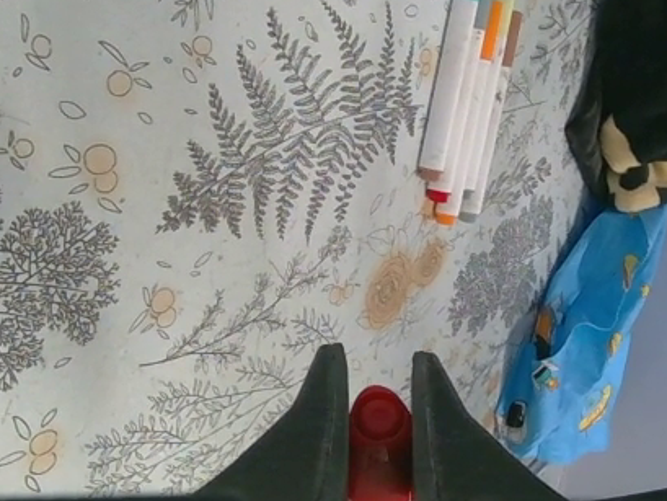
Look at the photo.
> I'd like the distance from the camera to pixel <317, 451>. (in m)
0.090 m.
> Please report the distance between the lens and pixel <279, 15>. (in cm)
26.5 cm.
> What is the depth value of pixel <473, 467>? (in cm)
8.2 cm.
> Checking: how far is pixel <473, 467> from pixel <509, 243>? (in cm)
43.3 cm.
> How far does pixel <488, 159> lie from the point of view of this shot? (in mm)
406 mm.
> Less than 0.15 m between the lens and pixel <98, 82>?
Nope.
